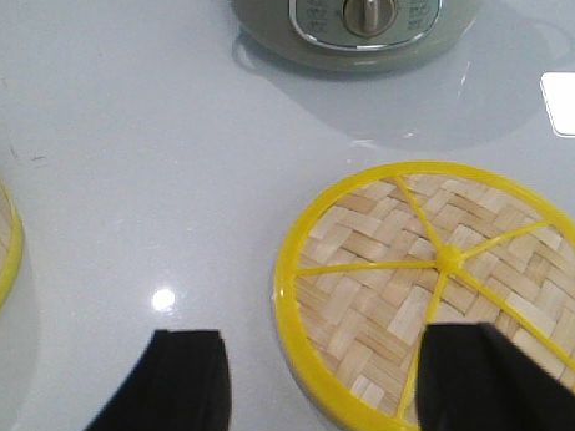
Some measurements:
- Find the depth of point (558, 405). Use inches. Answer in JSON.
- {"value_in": 3.1}
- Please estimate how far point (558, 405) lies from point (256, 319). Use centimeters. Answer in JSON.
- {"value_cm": 34.5}
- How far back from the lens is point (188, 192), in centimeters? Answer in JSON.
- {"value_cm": 48.7}
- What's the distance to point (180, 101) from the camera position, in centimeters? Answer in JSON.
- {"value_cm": 55.3}
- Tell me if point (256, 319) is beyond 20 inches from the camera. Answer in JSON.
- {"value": false}
